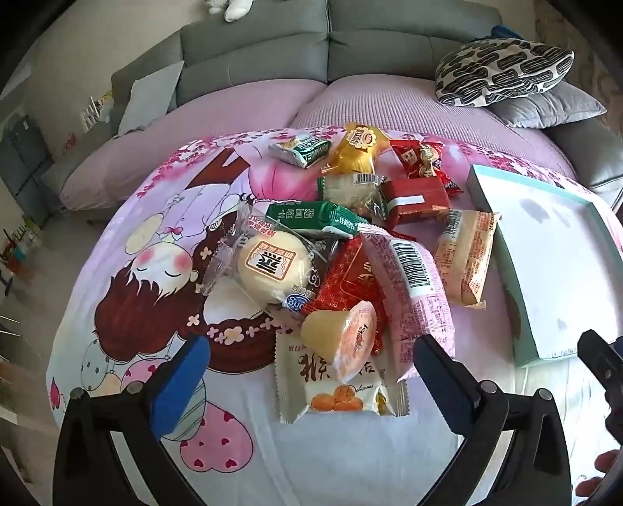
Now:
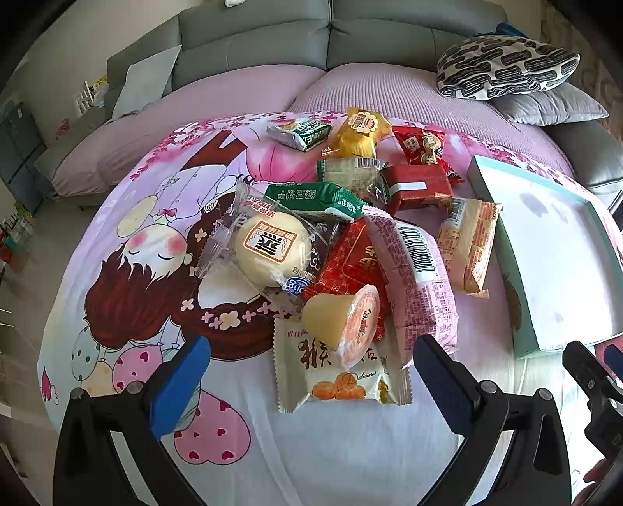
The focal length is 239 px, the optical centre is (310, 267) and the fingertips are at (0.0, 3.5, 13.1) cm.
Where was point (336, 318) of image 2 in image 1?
[332, 334]
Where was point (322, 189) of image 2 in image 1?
[320, 208]
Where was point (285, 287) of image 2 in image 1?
[285, 304]
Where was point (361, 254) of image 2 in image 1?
[360, 270]
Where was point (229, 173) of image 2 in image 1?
[233, 192]
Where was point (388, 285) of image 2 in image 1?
[385, 300]
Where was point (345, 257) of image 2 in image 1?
[343, 273]
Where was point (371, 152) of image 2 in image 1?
[369, 167]
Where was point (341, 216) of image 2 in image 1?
[339, 234]
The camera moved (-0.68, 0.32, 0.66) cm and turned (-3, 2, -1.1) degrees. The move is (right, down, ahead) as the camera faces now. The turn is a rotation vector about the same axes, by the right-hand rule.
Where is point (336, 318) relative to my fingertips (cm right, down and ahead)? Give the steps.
Same point in image 1: (332, 334)
Lens distortion: small
Without the rotation = (332, 334) rotated by (3, -2, 1.1) degrees = (322, 321)
Parallax in x = 322 - 336 = -14 px
Pixels from centre = 322 - 310 = 12 px
Depth = (focal length * move right - pixels from centre * move ahead) / parallax = (239 * (-0.68) - 12 * 0.66) / (-14) = (-162.52 - 7.92) / (-14) = -170.44 / (-14) = 12.2 cm
Right of the camera = (x - centre x) * depth / focal length = (336 - 310) * 12.2 / 239 = 1.3 cm
Down from the camera = (y - centre y) * depth / focal length = (318 - 267) * 12.2 / 239 = 2.6 cm
From the fingertips = (right, down, depth) - fingertips = (1.3, 2.6, 12.2) - (0.0, 3.5, 13.1) = (1.3, -0.9, -0.9) cm
If I closed now, would that point be between the fingertips? maybe
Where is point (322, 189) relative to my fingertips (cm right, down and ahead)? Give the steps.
Same point in image 1: (320, 208)
Lens distortion: small
Without the rotation = (320, 208) rotated by (3, -2, 1.1) degrees = (313, 195)
Parallax in x = 313 - 322 = -9 px, too small to triangulate
Depth: about 16.8 cm
Right of the camera: about 0.9 cm
Down from the camera: about -5.7 cm
From the fingertips = (right, down, depth) - fingertips = (0.9, -5.7, 16.8) - (0.0, 3.5, 13.1) = (0.9, -9.2, 3.7) cm
If I closed now, would that point be between the fingertips? no
